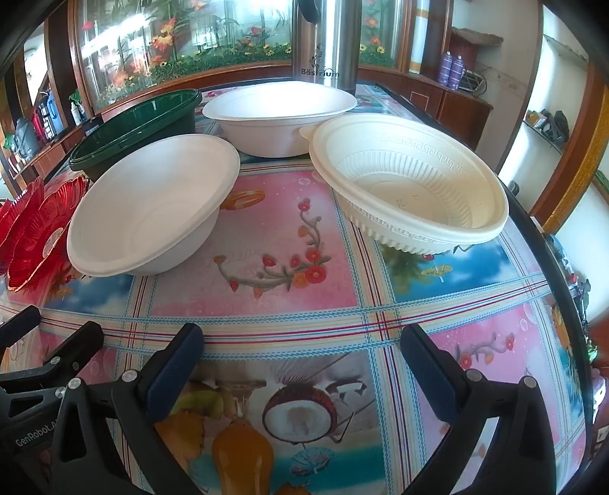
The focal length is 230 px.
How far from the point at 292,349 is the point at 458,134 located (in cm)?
152.0

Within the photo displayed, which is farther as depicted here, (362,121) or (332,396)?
(362,121)

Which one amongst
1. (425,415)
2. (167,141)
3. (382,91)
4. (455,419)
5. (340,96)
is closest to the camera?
(455,419)

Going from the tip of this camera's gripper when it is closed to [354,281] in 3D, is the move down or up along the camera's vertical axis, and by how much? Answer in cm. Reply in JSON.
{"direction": "up", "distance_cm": 2.3}

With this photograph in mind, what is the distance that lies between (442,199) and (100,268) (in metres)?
0.24

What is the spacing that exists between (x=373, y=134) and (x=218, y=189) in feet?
0.45

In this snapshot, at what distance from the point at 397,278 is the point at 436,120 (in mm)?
350

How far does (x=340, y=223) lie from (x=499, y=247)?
14.3 cm

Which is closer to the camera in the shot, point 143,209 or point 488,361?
point 488,361

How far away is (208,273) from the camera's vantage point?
5.24 inches

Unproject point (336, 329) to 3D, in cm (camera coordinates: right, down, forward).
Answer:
(1.7, 3.6, 11.4)

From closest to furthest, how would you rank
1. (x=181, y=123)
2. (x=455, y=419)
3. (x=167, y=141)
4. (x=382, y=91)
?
(x=455, y=419)
(x=167, y=141)
(x=181, y=123)
(x=382, y=91)

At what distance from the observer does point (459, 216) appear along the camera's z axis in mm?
152

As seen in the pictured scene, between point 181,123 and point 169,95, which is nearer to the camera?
point 181,123

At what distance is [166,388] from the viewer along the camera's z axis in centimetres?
6.5

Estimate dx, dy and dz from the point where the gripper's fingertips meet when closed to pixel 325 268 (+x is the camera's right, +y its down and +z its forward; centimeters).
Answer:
(1.2, -3.0, 0.7)

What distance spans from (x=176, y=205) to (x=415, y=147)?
0.692ft

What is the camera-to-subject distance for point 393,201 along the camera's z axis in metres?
0.17

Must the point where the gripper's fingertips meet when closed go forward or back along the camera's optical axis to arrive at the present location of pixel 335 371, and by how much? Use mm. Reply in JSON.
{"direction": "back", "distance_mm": 28}

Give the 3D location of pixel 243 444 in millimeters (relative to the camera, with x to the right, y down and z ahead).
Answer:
(-26, 84, 78)

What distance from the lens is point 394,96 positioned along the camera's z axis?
38.2 cm

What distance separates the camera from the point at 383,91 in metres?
0.41

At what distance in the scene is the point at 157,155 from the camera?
0.489 feet

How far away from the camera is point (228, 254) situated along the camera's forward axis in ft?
0.46

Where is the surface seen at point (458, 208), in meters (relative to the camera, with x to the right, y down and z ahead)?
(0.127, -0.040, 0.157)

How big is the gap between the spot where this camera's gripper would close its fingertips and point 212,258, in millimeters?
69

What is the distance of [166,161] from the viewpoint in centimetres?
15.3
